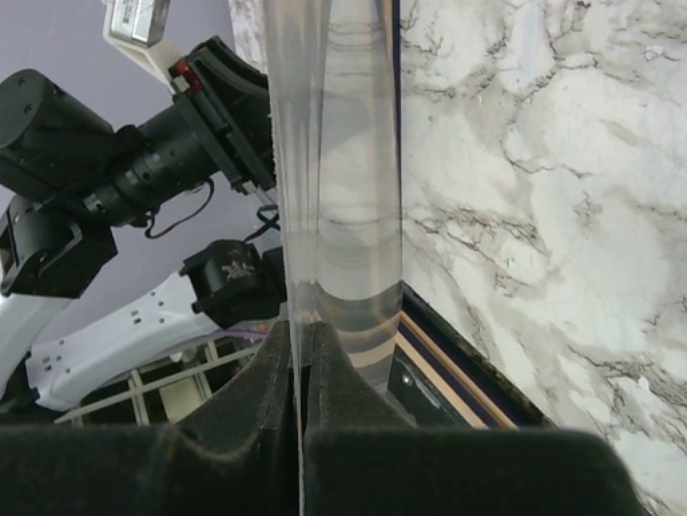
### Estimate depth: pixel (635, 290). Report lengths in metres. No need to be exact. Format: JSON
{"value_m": 0.24}

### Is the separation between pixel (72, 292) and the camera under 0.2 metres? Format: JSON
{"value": false}

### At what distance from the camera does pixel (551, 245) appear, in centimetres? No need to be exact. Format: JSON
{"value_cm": 28}

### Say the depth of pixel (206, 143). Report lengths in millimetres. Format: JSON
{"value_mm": 349}

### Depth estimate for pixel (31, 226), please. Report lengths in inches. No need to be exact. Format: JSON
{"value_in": 15}

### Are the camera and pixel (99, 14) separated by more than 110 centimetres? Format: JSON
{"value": false}

